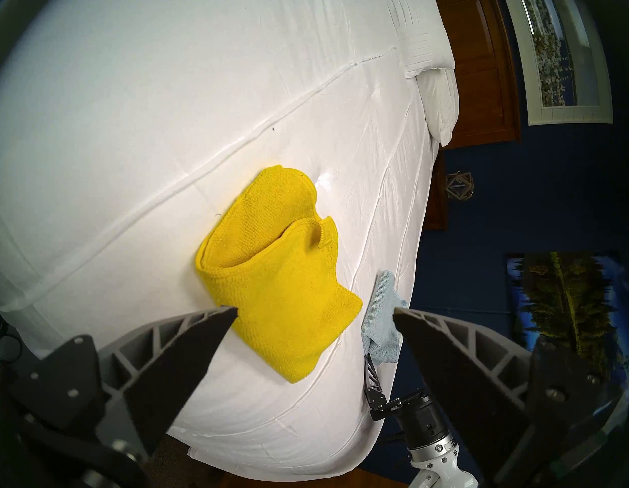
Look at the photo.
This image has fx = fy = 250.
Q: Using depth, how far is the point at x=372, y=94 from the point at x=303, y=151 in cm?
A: ~40.5 centimeters
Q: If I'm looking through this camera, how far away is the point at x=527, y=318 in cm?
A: ~116.2 centimeters
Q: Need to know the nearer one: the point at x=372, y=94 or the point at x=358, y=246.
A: The point at x=358, y=246
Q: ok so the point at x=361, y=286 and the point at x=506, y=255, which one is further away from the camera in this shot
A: The point at x=506, y=255
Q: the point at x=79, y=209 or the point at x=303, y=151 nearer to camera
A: The point at x=79, y=209
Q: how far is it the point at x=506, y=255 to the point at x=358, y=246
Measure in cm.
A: ~165.7 centimeters
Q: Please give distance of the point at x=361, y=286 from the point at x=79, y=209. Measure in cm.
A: ~36.0 centimeters
